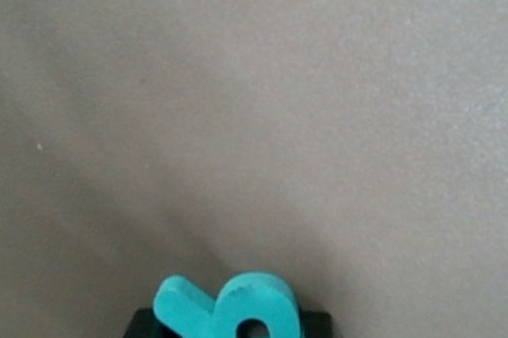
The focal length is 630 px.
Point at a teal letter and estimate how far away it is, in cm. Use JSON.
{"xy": [232, 330], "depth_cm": 14.6}
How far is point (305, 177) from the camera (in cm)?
14.9
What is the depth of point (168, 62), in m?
0.14
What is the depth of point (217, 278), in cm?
15.3
